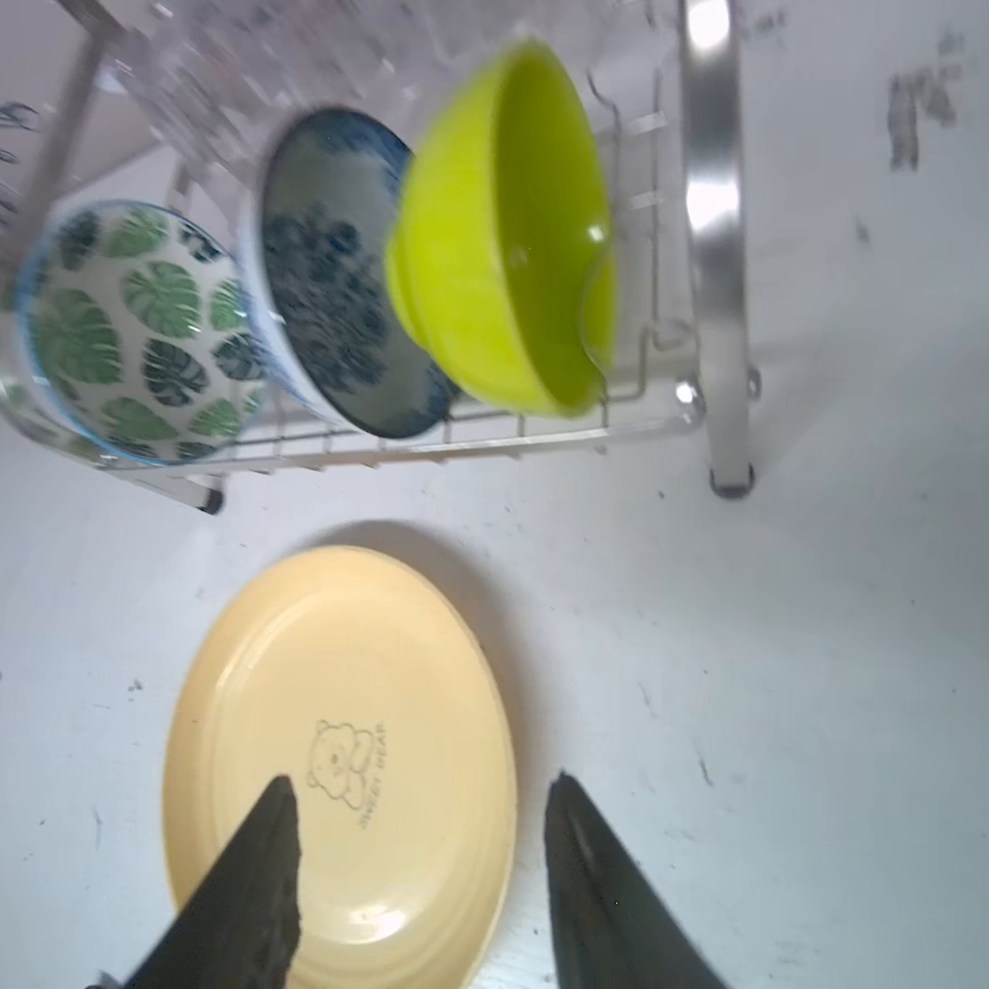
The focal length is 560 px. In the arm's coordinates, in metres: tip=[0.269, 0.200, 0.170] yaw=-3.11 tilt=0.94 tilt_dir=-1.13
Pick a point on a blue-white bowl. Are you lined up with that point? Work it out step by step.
Blue-white bowl: at (340, 352)
Spot straight below the gripper: (603, 749)
Error right in the picture ≈ -0.061 m
Error up in the picture ≈ 0.134 m
Picture right, in the arm's axes = (cos(yaw), sin(yaw)) = (cos(-3.11), sin(-3.11)) = (-1.000, -0.032)
Picture up, in the arm's axes = (-sin(yaw), cos(yaw)) = (0.032, -1.000)
Move = error right × picture right + error up × picture up = -0.061 × (-1.000, -0.032) + 0.134 × (0.032, -1.000) = (0.065, -0.132) m
Goal = tip + move = (0.269, 0.200) + (0.065, -0.132) = (0.334, 0.068) m
Length of the move = √(0.065² + (-0.132)²) = 0.147 m
Lined up (within 0.02 m)? 0.147 ≥ 0.02, so no
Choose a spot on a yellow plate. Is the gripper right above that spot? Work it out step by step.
Yellow plate: at (340, 688)
Spot straight below the gripper: (603, 749)
Error right in the picture ≈ -0.125 m
Error up in the picture ≈ 0.025 m
Picture right, in the arm's axes = (cos(yaw), sin(yaw)) = (cos(-3.11), sin(-3.11)) = (-1.000, -0.032)
Picture up, in the arm's axes = (-sin(yaw), cos(yaw)) = (0.032, -1.000)
Move = error right × picture right + error up × picture up = -0.125 × (-1.000, -0.032) + 0.025 × (0.032, -1.000) = (0.126, -0.021) m
Goal = tip + move = (0.269, 0.200) + (0.126, -0.021) = (0.395, 0.179) m
Length of the move = √(0.126² + (-0.021)²) = 0.128 m
Lined up (within 0.02 m)? 0.128 ≥ 0.02, so no
